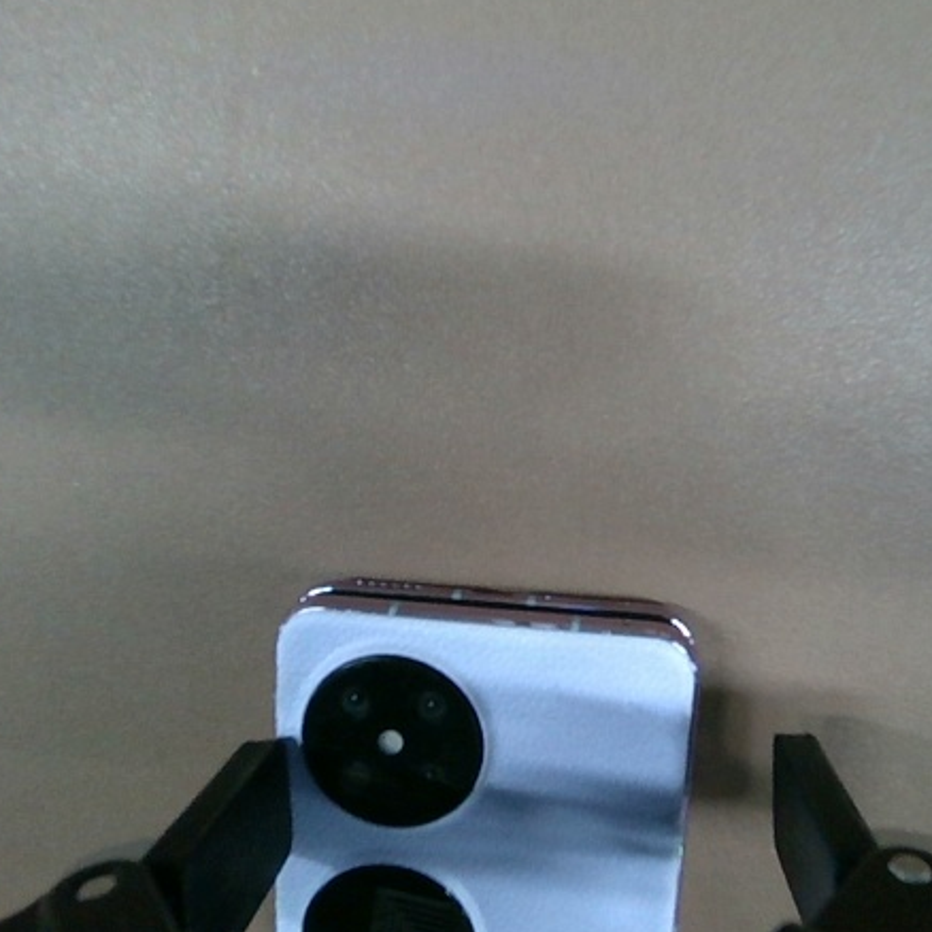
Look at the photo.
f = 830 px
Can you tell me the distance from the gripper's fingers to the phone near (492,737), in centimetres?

2.1 centimetres

